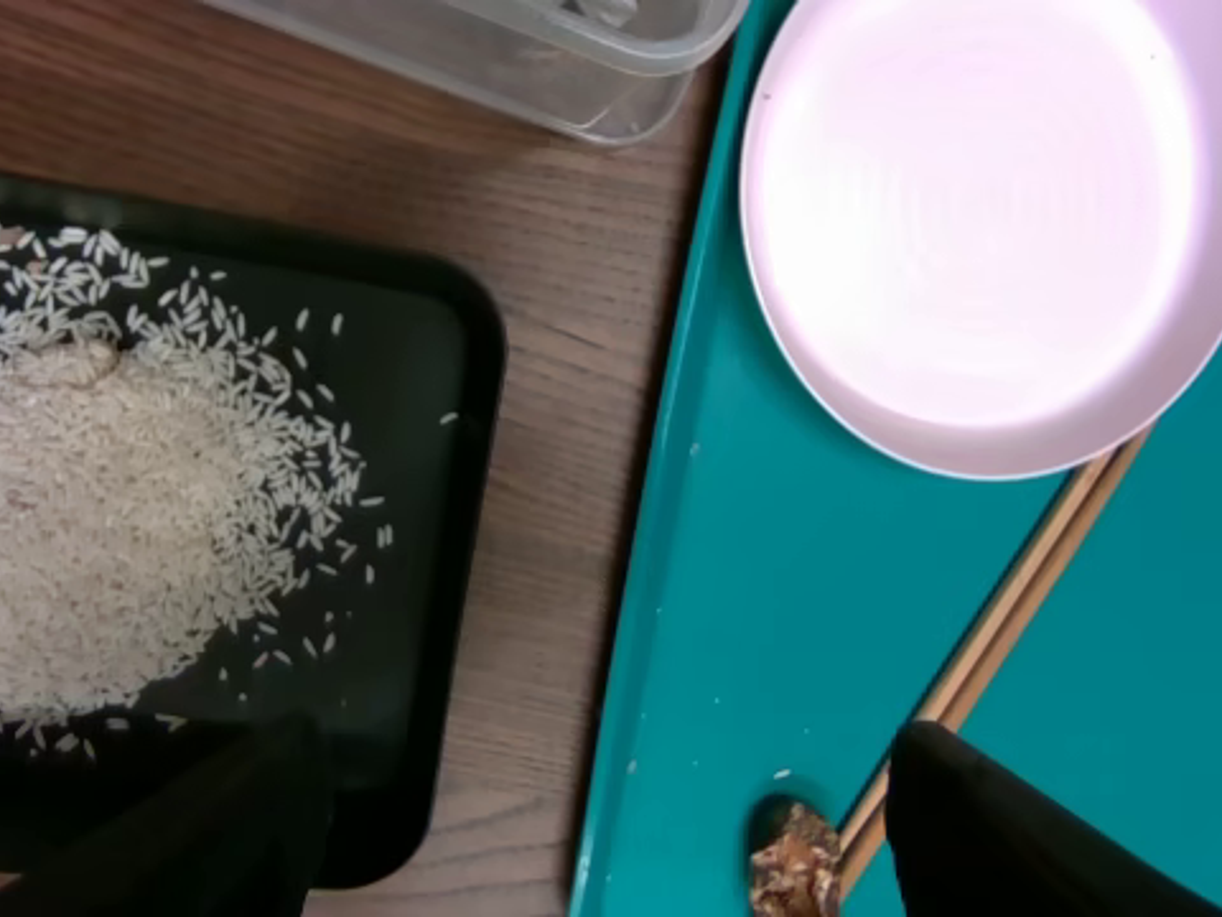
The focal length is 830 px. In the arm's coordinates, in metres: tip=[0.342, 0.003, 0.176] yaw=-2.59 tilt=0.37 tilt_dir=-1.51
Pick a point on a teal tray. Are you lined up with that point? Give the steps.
Teal tray: pixel (823, 559)
Spot straight below the gripper: (511, 491)
Error right in the picture ≈ 0.109 m
Error up in the picture ≈ -0.026 m
Picture right, in the arm's axes = (cos(yaw), sin(yaw)) = (cos(-2.59), sin(-2.59)) = (-0.852, -0.524)
Picture up, in the arm's axes = (-sin(yaw), cos(yaw)) = (0.524, -0.852)
Move = error right × picture right + error up × picture up = 0.109 × (-0.852, -0.524) + (-0.026) × (0.524, -0.852) = (-0.106, -0.035) m
Goal = tip + move = (0.342, 0.003) + (-0.106, -0.035) = (0.236, -0.032) m
Distance to move = √((-0.106)² + (-0.035)²) = 0.112 m
Lined up (within 0.02 m)? 0.112 ≥ 0.02, so no
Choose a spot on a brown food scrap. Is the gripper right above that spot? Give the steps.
Brown food scrap: pixel (795, 864)
Spot straight below the gripper: (511, 491)
Error right in the picture ≈ 0.098 m
Error up in the picture ≈ -0.134 m
Picture right, in the arm's axes = (cos(yaw), sin(yaw)) = (cos(-2.59), sin(-2.59)) = (-0.852, -0.524)
Picture up, in the arm's axes = (-sin(yaw), cos(yaw)) = (0.524, -0.852)
Move = error right × picture right + error up × picture up = 0.098 × (-0.852, -0.524) + (-0.134) × (0.524, -0.852) = (-0.154, 0.063) m
Goal = tip + move = (0.342, 0.003) + (-0.154, 0.063) = (0.188, 0.066) m
Distance to move = √((-0.154)² + 0.063²) = 0.166 m
Lined up (within 0.02 m)? 0.166 ≥ 0.02, so no
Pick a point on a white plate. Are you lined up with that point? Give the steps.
White plate: pixel (1004, 154)
Spot straight below the gripper: (511, 491)
Error right in the picture ≈ 0.167 m
Error up in the picture ≈ 0.115 m
Picture right, in the arm's axes = (cos(yaw), sin(yaw)) = (cos(-2.59), sin(-2.59)) = (-0.852, -0.524)
Picture up, in the arm's axes = (-sin(yaw), cos(yaw)) = (0.524, -0.852)
Move = error right × picture right + error up × picture up = 0.167 × (-0.852, -0.524) + 0.115 × (0.524, -0.852) = (-0.082, -0.185) m
Goal = tip + move = (0.342, 0.003) + (-0.082, -0.185) = (0.260, -0.182) m
Distance to move = √((-0.082)² + (-0.185)²) = 0.202 m
Lined up (within 0.02 m)? 0.202 ≥ 0.02, so no
